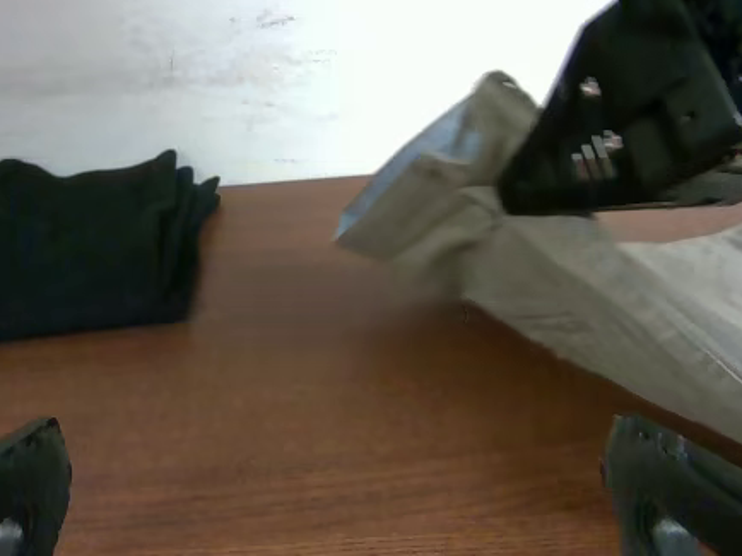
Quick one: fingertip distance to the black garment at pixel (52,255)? I'd put it at 0.448 metres.
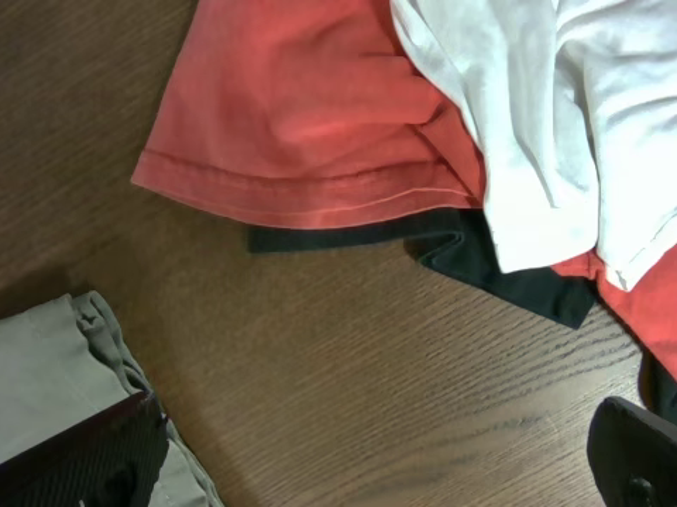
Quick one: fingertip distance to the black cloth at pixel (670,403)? I'd put it at 0.177 metres.
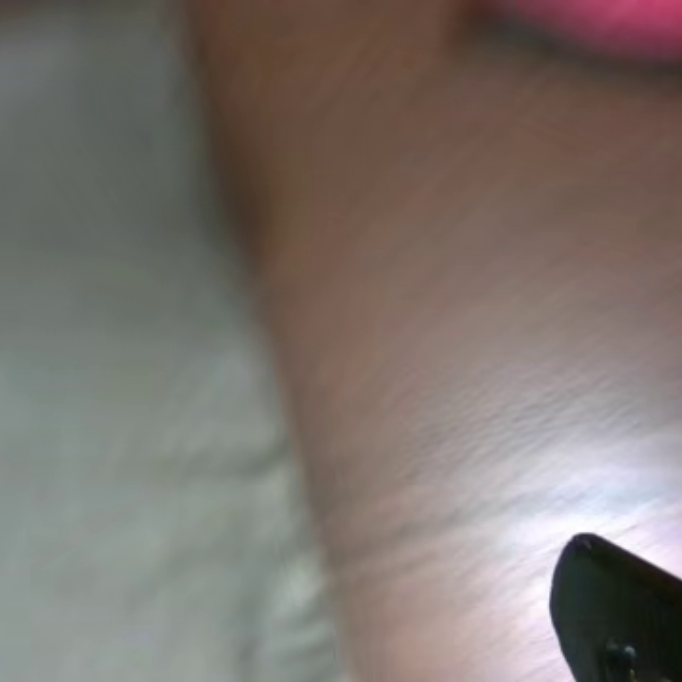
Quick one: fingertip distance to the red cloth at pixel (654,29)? I'd put it at 0.151 metres.
